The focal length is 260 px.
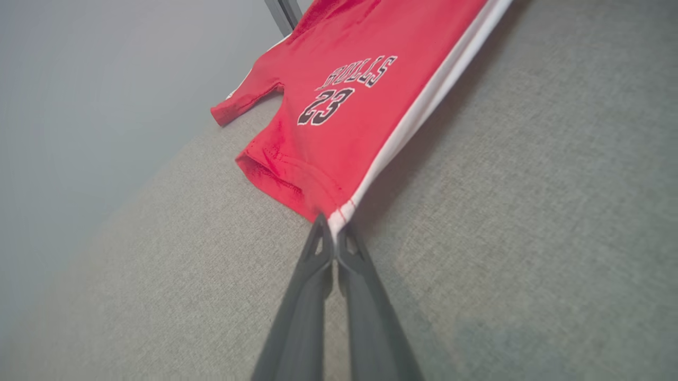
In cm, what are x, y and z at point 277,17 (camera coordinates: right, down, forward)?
(-12.8, -40.2, 54.6)

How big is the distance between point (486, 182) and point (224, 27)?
1.861 ft

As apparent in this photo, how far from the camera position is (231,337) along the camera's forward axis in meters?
0.147

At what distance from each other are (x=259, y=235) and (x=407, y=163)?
106 mm

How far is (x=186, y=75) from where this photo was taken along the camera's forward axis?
48.8 cm

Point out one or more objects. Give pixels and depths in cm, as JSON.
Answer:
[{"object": "garment", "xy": [328, 121], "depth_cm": 14.8}]

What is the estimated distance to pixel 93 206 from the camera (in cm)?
48.4

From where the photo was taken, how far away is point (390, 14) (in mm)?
212

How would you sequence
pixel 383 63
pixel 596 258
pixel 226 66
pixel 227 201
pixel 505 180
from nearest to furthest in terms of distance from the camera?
pixel 596 258, pixel 505 180, pixel 383 63, pixel 227 201, pixel 226 66

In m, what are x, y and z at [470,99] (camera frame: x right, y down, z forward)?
(0.085, -0.068, 0.166)

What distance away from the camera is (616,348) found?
94 millimetres

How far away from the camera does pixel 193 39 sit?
0.468 meters

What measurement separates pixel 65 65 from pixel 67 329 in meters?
0.409

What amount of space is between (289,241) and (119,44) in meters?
0.499

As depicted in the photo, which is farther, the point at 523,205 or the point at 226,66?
the point at 226,66

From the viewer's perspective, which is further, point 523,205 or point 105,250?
point 105,250

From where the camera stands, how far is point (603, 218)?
0.113 m

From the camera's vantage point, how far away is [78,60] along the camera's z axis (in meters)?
0.385
